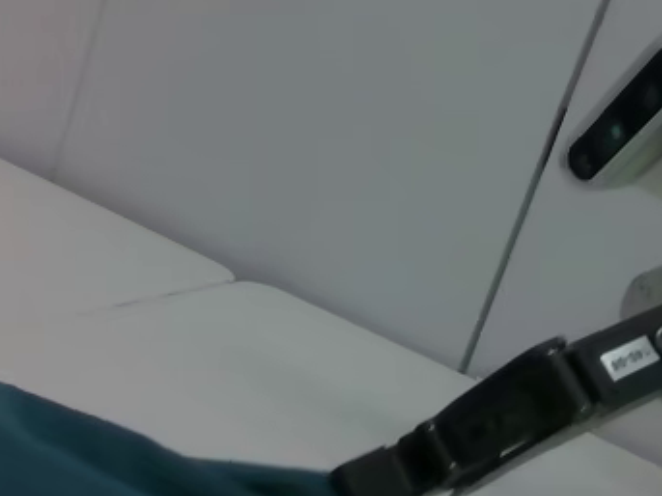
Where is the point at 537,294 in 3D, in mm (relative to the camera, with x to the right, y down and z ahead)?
(149, 33, 845)

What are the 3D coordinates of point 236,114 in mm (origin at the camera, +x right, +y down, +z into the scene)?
(-74, -104, 918)

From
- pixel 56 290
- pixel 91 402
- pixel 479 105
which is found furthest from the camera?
pixel 479 105

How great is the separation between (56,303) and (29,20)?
1.184ft

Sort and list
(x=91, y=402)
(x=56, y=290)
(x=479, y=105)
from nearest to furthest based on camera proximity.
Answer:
1. (x=91, y=402)
2. (x=56, y=290)
3. (x=479, y=105)

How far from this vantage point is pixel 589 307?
83.2 centimetres

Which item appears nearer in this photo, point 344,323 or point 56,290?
point 56,290

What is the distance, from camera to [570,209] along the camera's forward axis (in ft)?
2.721

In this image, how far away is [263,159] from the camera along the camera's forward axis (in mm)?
913

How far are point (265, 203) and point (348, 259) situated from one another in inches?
3.17

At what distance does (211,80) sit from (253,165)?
2.97 inches

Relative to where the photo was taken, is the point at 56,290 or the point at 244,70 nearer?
the point at 56,290

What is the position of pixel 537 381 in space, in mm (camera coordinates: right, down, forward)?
(75, 48, 425)

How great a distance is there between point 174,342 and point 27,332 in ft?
0.313

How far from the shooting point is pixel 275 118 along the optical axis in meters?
0.906

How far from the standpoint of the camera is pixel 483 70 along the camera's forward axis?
841 mm

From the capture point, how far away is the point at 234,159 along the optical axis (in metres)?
0.922

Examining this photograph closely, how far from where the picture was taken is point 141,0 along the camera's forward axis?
93.9cm

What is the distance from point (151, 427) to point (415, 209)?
1.128 ft

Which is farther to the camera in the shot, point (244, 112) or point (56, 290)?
point (244, 112)

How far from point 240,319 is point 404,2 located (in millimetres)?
262

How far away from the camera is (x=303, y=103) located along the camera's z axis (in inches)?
35.26

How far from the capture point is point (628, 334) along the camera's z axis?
43.6 cm
